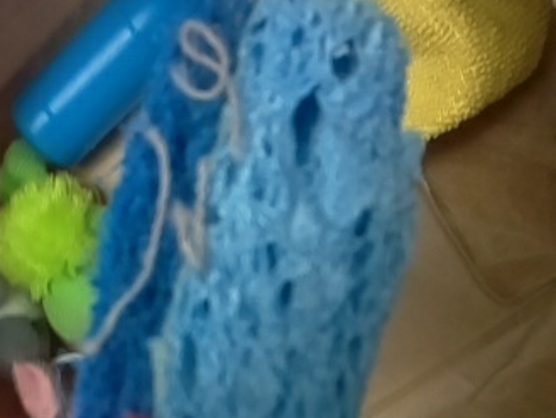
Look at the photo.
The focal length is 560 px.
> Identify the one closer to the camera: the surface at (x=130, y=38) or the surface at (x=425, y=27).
The surface at (x=425, y=27).
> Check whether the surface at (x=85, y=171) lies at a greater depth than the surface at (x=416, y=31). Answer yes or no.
Yes.
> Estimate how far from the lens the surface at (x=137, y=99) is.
About 8 inches.
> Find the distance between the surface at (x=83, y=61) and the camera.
About 8 inches.
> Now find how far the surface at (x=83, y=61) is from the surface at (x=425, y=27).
About 4 inches.
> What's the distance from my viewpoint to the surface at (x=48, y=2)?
About 8 inches.
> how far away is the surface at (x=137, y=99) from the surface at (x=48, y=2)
About 2 inches.
